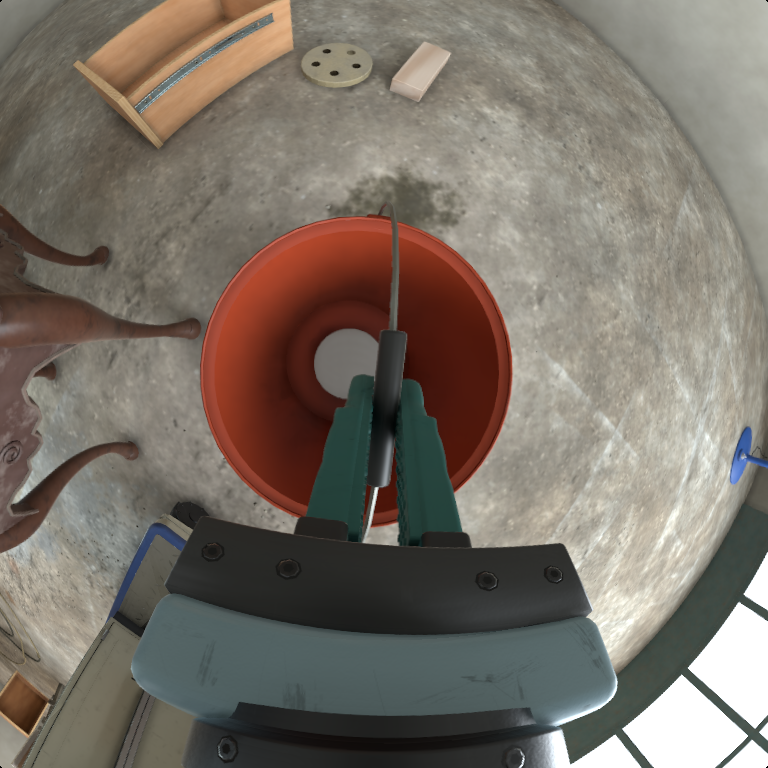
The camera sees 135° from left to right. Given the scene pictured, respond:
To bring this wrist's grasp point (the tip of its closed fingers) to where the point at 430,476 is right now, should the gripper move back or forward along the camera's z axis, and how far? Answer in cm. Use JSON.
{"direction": "back", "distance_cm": 7.3}

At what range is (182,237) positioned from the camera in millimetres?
524

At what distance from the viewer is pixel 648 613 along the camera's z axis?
98.6 cm

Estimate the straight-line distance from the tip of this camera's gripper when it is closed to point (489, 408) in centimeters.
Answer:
17.3

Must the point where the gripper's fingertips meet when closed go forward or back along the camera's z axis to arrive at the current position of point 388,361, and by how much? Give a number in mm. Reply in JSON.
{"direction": "back", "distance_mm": 33}

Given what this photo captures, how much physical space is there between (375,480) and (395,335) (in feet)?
0.210

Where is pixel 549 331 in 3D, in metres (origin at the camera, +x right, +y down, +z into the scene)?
(0.374, -0.119, 0.667)

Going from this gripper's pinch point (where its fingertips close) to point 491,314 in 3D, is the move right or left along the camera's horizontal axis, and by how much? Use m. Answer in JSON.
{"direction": "right", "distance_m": 0.099}

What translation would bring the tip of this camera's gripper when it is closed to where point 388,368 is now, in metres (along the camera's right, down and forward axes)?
(0.001, -0.010, -0.032)

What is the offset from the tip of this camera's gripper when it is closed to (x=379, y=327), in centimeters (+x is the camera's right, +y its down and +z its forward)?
(-0.8, -9.7, 36.3)

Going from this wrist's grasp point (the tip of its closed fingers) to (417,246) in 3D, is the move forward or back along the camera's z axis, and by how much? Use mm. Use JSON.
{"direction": "forward", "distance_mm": 105}

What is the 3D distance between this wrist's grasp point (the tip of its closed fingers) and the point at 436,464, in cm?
7.2

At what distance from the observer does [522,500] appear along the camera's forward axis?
71.2cm

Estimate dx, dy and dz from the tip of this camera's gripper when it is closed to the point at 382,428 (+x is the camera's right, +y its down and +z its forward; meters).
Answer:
(-0.001, 0.015, -0.029)

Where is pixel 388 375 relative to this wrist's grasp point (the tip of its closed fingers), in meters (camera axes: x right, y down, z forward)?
(0.001, -0.008, -0.032)

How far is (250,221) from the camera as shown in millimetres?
544

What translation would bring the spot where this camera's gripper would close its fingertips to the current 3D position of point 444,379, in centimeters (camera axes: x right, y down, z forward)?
(7.7, -1.0, 24.4)

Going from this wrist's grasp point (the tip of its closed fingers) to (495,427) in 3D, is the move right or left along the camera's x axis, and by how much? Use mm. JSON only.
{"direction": "right", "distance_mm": 106}
